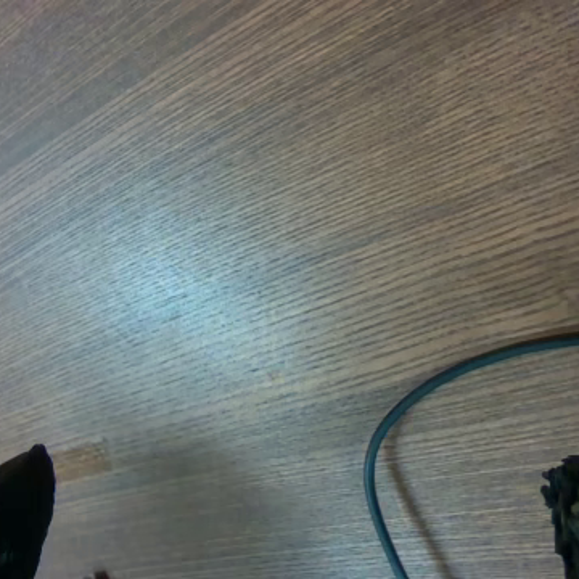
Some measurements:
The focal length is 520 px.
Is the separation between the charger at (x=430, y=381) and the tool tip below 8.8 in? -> Yes.
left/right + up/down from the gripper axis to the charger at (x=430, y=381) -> Right by 1.7 in, then down by 1.5 in.
